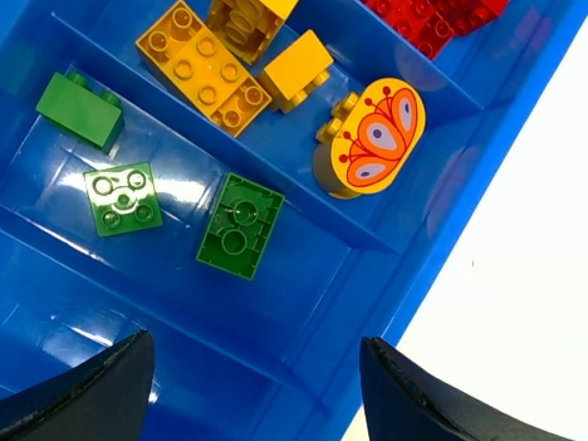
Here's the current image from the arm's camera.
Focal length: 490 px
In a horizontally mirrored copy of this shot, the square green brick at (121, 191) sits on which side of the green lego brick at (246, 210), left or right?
right
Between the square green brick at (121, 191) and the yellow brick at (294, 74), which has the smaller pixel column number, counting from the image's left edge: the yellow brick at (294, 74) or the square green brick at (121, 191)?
the square green brick
